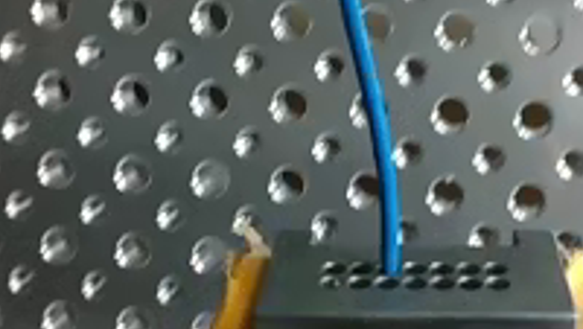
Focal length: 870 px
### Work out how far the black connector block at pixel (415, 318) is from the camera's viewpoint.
111 mm.

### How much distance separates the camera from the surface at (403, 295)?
114 mm.

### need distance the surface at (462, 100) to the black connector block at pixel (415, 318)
107 mm.

